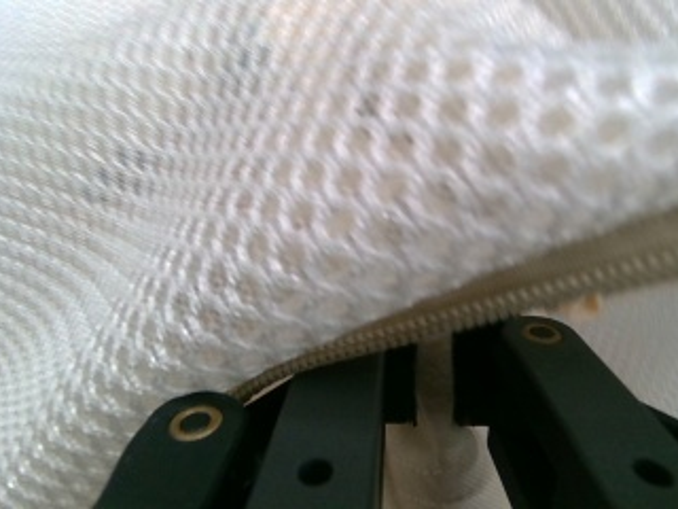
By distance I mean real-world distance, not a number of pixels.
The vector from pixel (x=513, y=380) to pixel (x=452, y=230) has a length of 1 in.
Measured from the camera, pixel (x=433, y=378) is 3 in away.
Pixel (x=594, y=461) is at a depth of 2 in.
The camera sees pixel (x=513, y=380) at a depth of 3 in.
